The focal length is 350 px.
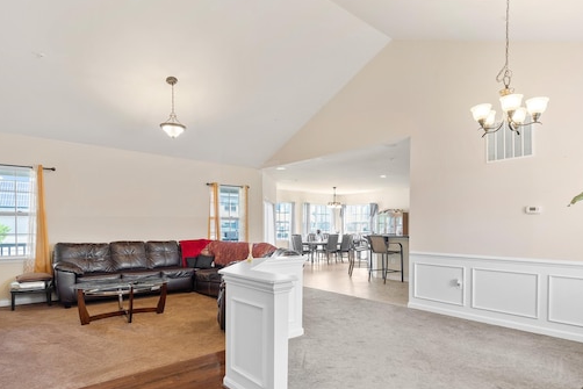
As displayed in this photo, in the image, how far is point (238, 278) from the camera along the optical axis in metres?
2.42

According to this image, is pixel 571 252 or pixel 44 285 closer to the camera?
pixel 571 252

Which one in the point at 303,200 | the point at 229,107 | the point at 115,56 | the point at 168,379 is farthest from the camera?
the point at 303,200

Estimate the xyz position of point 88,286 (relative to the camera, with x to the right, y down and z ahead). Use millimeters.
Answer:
(-2549, 1169, 4527)

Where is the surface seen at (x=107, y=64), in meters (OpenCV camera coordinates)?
(-2.37, -1.67, 4.77)

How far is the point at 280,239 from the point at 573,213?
32.1ft

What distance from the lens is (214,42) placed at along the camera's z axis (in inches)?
188

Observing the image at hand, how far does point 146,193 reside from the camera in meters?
6.95

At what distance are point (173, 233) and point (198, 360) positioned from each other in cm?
445

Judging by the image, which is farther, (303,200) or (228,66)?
(303,200)

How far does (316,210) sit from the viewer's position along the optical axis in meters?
13.8

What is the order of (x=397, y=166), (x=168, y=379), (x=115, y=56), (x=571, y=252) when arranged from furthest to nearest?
(x=397, y=166), (x=115, y=56), (x=571, y=252), (x=168, y=379)

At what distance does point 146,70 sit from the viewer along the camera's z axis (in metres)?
4.97

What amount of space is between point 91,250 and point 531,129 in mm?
6639

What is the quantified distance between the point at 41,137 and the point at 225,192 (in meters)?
3.48

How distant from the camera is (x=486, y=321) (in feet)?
13.8

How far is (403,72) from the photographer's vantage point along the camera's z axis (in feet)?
16.8

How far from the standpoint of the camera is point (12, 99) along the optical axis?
16.5 feet

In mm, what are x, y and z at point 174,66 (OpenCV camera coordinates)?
(-1585, -1740, 5003)

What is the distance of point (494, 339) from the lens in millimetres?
3606

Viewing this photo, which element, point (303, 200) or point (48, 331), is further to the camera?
point (303, 200)

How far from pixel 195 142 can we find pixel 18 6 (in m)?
3.36

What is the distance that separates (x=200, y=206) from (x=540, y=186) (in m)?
6.11
